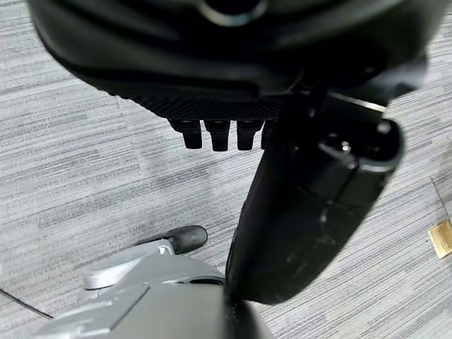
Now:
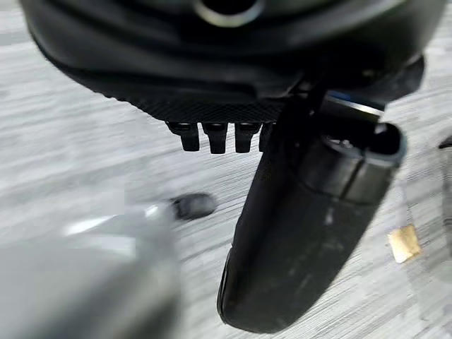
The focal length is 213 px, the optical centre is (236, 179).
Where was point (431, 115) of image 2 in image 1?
out of view
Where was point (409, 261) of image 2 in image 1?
[448, 257]
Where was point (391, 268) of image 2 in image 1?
[433, 263]
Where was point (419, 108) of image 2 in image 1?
[441, 110]
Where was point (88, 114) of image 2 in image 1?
[155, 132]
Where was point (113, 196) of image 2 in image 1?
[179, 201]
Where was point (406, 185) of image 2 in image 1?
[438, 182]
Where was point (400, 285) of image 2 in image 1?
[444, 280]
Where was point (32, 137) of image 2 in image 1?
[111, 153]
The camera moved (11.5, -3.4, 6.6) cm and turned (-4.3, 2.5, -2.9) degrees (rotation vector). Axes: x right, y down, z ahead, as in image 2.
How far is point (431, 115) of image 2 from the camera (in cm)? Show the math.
Match in image 1: out of view, so can't triangulate
Estimated depth ≈ 85.4 cm
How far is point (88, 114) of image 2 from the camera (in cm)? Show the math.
Match in image 1: (155, 132)
Lens distortion: small
Without the rotation = (155, 132) rotated by (4.3, -2.5, 2.9) degrees = (145, 109)
Disparity in x = 145 - 88 = 57 px
Pixels from centre = 145 - 236 = -91 px
Depth = (focal length × move right - pixels from centre × move ahead) / disparity = (213 × 11.5 - (-91) × 6.6) / 57 = (2449.5 - (-600.6)) / 57 = 3050.1 / 57 = 53.5 cm
